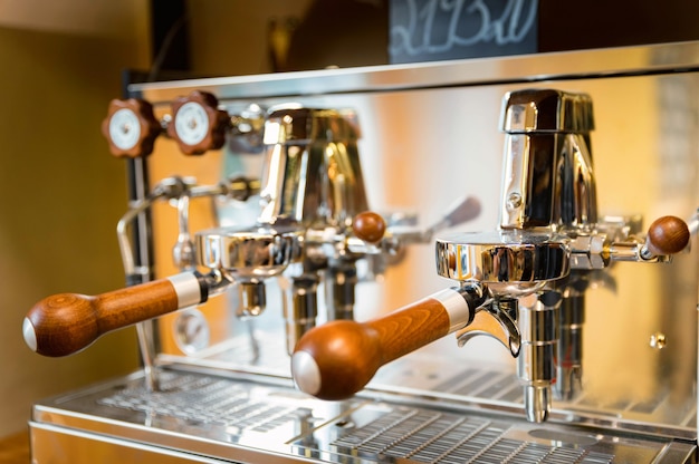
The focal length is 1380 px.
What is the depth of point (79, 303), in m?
1.024
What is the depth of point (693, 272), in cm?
108.6
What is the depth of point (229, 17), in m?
1.524
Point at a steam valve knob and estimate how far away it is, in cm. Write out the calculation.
Location: (198, 123)
Opposite edges: (193, 92), (202, 153)
Size in the image = √((202 − 193)² + (153 − 92)²) = 62 px
Physical size ≈ 5.4 cm
Depth = focal length × physical size / size in the image = 1380 × 5.4 / 62 = 120.2 cm
